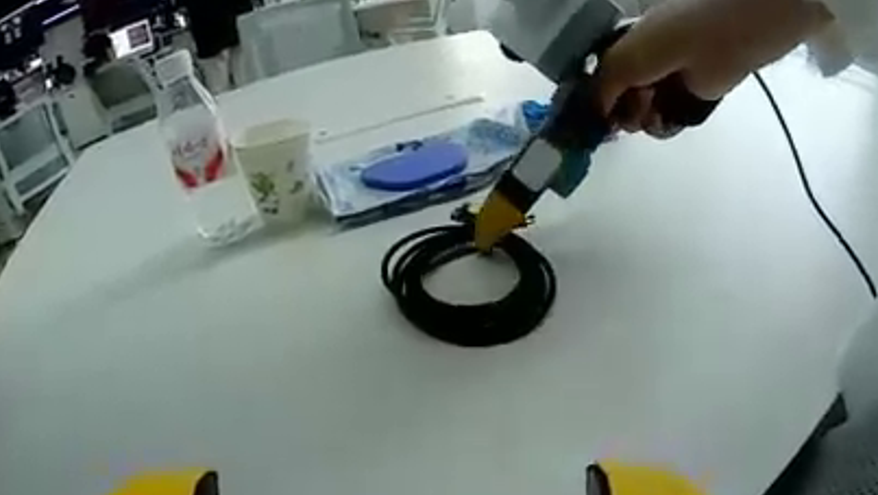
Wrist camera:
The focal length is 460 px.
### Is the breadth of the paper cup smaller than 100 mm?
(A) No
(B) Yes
(B) Yes

